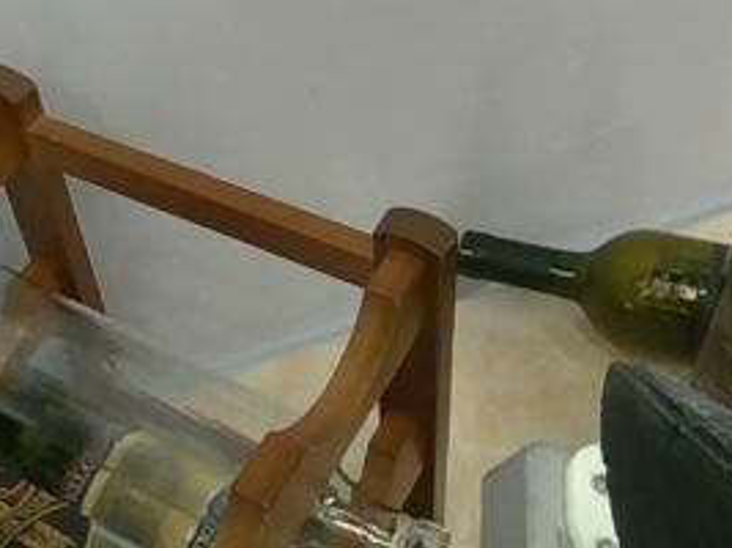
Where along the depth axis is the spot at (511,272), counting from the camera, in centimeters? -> roughly 73.4 centimeters
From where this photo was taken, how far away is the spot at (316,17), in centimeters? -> roughly 59.2 centimeters
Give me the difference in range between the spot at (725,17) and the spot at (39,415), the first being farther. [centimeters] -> roughly 10.8 centimeters
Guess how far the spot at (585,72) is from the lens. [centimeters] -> roughly 69.4 centimeters
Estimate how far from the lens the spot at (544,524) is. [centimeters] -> roughly 32.2 centimeters
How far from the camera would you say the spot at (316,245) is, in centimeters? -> roughly 47.5 centimeters
